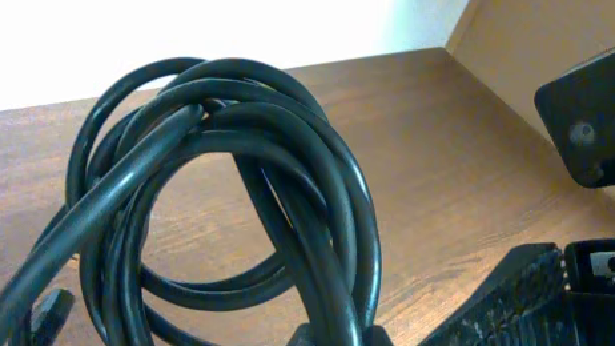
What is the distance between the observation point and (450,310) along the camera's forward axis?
18.65 inches

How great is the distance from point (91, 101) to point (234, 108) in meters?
0.516

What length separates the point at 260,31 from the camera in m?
0.635

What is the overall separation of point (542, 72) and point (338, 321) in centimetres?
84.5

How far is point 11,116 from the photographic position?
50.9 centimetres

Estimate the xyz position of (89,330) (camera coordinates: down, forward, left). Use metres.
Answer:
(0.133, 0.375, 0.182)

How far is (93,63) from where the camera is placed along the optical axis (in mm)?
534

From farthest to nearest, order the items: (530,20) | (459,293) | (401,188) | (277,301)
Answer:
(530,20) → (401,188) → (459,293) → (277,301)

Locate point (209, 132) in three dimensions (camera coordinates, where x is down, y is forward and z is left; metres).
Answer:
(-0.009, 0.104, 0.022)

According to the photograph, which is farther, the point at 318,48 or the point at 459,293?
the point at 318,48

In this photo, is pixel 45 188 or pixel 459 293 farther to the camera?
pixel 459 293

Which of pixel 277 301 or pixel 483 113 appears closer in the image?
pixel 277 301

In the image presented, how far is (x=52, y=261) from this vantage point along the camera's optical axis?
93 millimetres

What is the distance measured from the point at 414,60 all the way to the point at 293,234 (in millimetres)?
825

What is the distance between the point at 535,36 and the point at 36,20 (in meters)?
0.763

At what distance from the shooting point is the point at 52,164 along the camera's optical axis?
479mm

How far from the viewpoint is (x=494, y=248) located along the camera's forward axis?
56.0 centimetres

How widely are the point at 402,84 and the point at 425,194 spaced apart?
26.6 cm

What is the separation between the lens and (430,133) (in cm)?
70.0

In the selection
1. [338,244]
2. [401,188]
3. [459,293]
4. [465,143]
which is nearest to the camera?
[338,244]

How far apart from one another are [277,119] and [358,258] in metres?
0.037

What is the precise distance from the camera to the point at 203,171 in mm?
524

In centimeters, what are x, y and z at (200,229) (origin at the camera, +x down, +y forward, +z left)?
(6.0, 46.9, 11.2)
